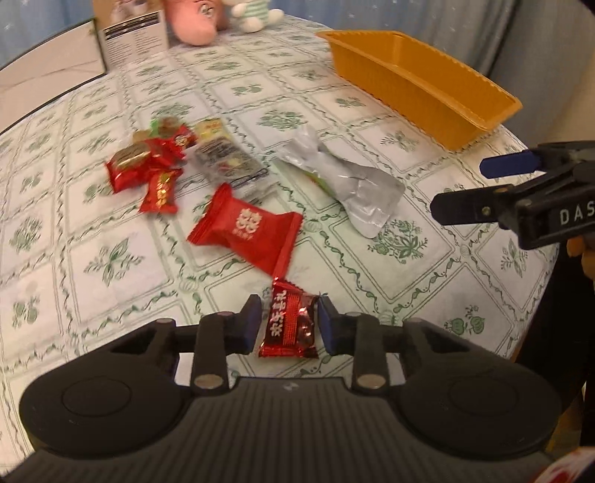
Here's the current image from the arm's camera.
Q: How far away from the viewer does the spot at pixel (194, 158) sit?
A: 22.0 centimeters
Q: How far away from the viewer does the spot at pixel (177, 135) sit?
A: 23.9 centimeters
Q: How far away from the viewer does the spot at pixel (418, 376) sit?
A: 5.8 centimeters
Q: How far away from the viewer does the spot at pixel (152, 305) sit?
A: 16.7 centimeters
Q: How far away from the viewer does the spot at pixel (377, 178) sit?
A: 21.1 centimeters
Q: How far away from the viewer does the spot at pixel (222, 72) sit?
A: 34.8 centimeters
